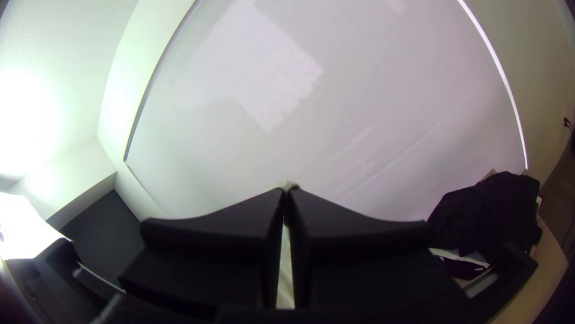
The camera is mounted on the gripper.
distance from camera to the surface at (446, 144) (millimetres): 596
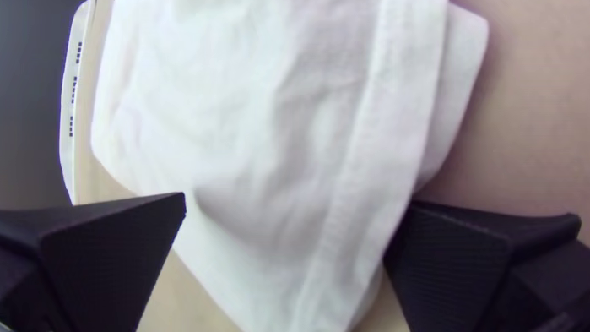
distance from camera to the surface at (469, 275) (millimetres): 53
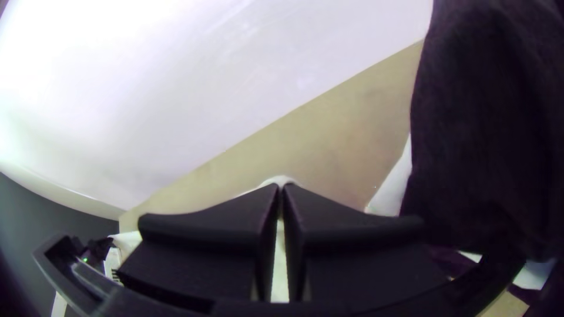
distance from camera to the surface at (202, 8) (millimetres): 228
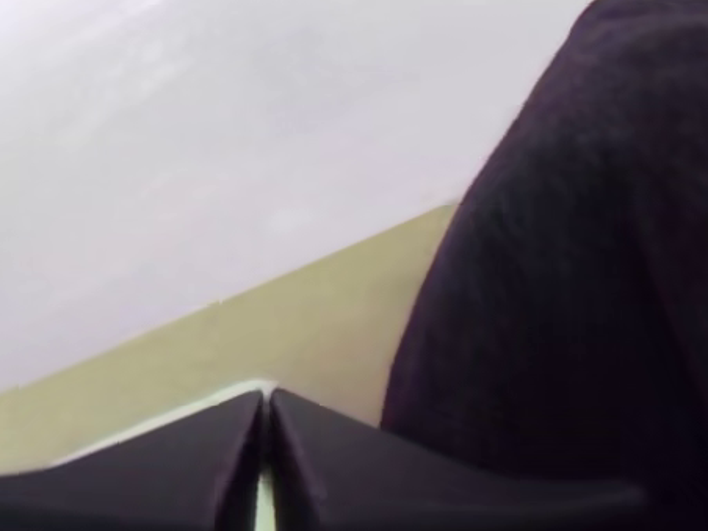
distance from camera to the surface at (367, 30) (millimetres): 321
